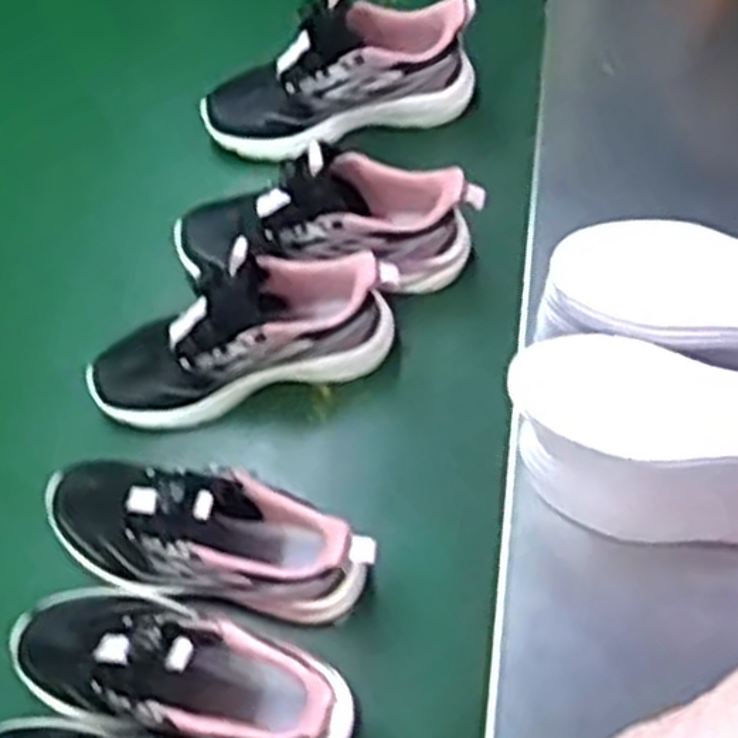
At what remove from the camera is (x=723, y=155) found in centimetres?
132.9

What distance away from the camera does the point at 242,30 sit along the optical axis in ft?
3.313

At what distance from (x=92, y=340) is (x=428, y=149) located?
0.356 metres

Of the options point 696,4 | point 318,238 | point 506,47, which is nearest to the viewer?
point 318,238

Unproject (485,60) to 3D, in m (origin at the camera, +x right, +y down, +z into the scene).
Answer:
(0.105, -0.280, 0.953)

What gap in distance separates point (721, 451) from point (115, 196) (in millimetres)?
586

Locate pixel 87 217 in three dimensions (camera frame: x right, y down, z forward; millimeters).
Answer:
(-259, -140, 964)

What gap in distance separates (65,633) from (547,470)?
0.367 meters

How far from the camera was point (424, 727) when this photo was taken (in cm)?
73.2

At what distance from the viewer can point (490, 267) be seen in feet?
3.002

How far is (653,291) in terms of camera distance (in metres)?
0.674

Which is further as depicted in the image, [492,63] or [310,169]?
[492,63]

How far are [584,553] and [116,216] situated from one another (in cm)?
51.5

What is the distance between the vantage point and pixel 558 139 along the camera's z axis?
4.664ft

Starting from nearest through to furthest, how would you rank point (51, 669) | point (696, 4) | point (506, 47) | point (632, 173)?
point (51, 669) → point (506, 47) → point (696, 4) → point (632, 173)

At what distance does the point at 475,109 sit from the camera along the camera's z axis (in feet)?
3.170

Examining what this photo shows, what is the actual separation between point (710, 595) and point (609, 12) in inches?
31.73

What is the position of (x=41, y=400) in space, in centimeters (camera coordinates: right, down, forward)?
(-29.5, 2.8, 94.6)

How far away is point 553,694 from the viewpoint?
2.346 feet

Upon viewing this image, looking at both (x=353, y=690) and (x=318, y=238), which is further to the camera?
(x=318, y=238)

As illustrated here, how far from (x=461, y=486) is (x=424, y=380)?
95mm

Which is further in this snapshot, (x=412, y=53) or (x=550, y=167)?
(x=550, y=167)

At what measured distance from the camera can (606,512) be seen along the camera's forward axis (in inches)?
29.57
